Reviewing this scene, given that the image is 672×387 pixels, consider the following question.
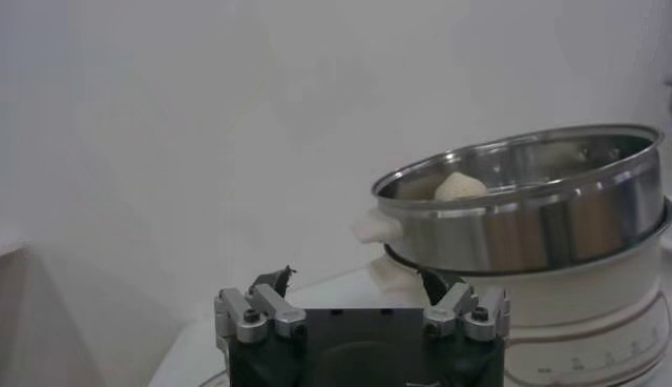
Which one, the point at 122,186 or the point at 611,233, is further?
the point at 122,186

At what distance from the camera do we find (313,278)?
0.733 metres

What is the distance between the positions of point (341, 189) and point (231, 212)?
225 millimetres

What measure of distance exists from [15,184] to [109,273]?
22.4 centimetres

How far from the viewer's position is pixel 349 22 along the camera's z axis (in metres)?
0.657

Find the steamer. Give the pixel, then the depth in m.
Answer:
[537,217], 0.265 m

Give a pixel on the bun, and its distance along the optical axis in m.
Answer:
(460, 187), 0.453 m

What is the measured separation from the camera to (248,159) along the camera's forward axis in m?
0.670

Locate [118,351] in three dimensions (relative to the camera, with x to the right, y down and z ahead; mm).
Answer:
(-447, 318, 695)

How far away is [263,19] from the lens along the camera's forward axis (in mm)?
631

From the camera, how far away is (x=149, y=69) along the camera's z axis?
0.614m

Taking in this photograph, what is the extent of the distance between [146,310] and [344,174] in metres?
0.484

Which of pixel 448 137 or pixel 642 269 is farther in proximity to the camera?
pixel 448 137

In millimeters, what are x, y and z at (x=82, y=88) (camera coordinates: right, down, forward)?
(-450, -186, 602)

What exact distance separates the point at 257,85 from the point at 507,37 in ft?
1.711

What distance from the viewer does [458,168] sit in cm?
51.4

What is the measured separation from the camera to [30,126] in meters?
0.599

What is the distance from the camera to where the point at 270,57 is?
2.114 feet
